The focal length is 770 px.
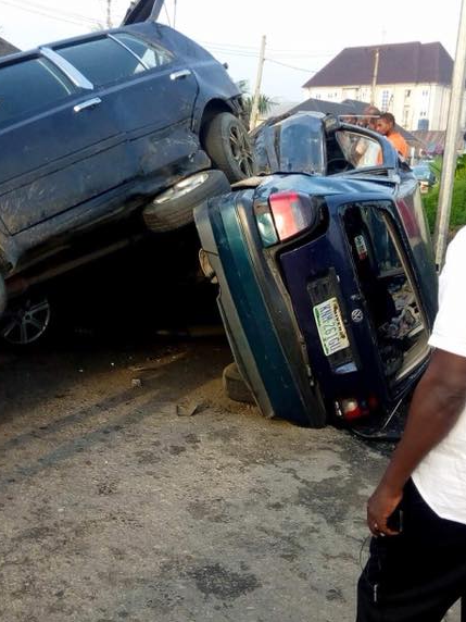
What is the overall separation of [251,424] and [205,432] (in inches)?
12.5

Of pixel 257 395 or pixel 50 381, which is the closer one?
pixel 257 395

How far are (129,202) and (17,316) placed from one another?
139cm

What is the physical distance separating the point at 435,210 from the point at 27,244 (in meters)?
10.7

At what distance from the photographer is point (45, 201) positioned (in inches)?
188

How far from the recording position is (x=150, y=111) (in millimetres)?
5447

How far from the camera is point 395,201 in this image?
506 cm

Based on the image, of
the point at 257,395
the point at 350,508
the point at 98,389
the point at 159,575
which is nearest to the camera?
the point at 159,575

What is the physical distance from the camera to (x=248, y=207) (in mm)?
4466

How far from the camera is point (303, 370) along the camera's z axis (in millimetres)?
4462

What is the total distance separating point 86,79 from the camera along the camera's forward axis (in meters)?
5.39

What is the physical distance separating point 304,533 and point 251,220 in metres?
1.75

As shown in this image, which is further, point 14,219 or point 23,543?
point 14,219

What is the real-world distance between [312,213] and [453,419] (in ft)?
8.57

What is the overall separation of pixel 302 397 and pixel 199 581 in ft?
5.07

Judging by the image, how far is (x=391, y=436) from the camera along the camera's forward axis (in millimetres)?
4817

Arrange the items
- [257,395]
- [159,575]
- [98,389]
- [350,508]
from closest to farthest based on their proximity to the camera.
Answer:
[159,575] → [350,508] → [257,395] → [98,389]

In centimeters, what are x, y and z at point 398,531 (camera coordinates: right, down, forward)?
(42, 56, 201)

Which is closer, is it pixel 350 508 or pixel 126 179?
pixel 350 508

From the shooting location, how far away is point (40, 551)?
3.41 meters

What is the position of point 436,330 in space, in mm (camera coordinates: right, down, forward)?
(474, 44, 1843)

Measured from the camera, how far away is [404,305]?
17.8 feet

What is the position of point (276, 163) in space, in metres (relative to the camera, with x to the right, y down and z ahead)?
(0.41, -1.40, 7.37)
